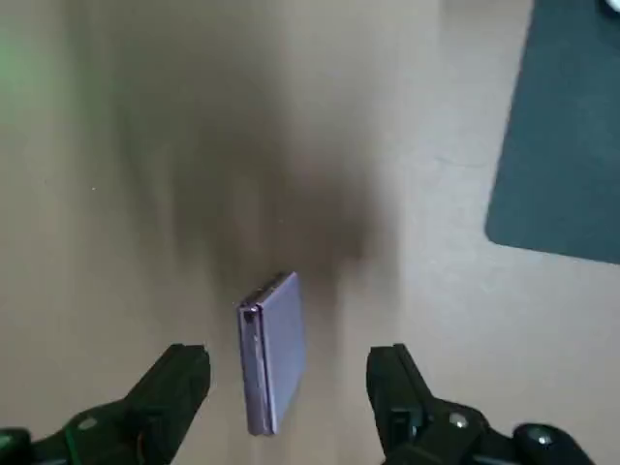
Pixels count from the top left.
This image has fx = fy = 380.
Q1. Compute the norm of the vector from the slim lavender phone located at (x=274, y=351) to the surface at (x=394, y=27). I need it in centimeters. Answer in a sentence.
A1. Taking depth into account, the slim lavender phone located at (x=274, y=351) and the surface at (x=394, y=27) are 21.6cm apart.

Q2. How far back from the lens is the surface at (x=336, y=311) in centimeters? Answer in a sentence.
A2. Along the camera's viewing axis, the surface at (x=336, y=311) is 27.6cm out.

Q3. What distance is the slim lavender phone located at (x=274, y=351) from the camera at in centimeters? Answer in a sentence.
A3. The photo places the slim lavender phone located at (x=274, y=351) at a depth of 20.3cm.

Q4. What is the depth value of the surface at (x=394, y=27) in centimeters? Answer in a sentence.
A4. The photo places the surface at (x=394, y=27) at a depth of 24.3cm.

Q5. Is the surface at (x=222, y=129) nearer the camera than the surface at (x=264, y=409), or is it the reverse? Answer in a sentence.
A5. Of the surface at (x=222, y=129) and the surface at (x=264, y=409), the shallower in depth is the surface at (x=264, y=409).

